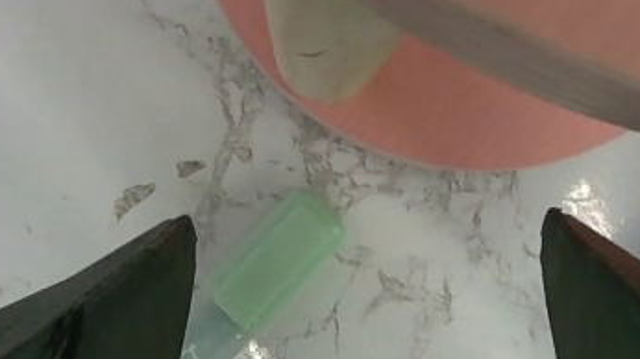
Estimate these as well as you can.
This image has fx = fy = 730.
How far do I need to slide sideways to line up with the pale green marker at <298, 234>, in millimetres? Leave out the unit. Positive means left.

21

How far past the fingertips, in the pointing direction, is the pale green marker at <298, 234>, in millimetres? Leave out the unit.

41

